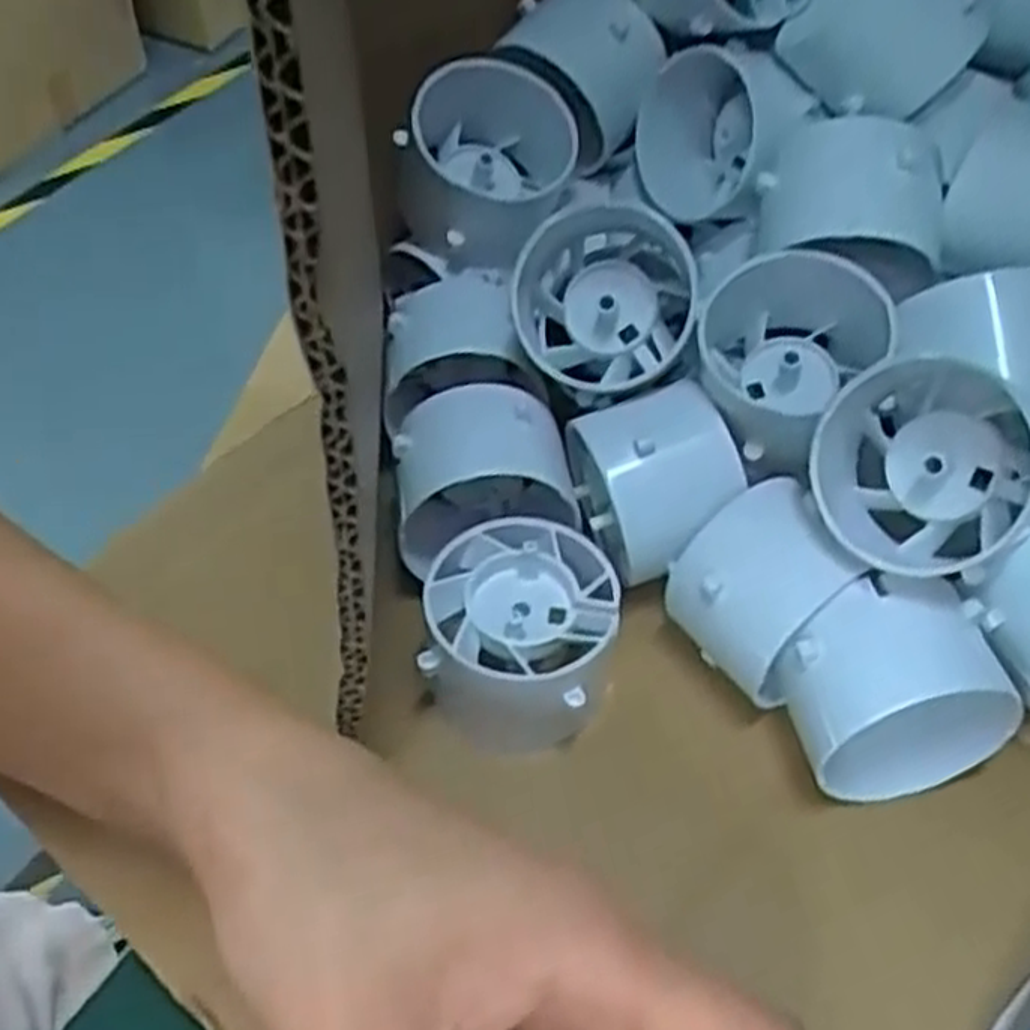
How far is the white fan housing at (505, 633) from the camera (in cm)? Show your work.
Endpoints: (517, 517), (517, 751)
Real size ≈ 6.0 cm
Apparent size = 751 - 517 = 234 px
Focal length ≈ 1100 px
Distance from the camera = focal length · real size / apparent size = 1100 · 6.0 / 234 = 28.2 cm
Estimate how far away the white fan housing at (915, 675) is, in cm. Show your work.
Endpoints: (838, 593), (949, 781)
Real size ≈ 5.3 cm
Apparent size = √((949 - 838)² + (781 - 593)²) = 218 px
Distance from the camera = focal length · real size / apparent size = 1100 · 5.3 / 218 = 26.7 cm
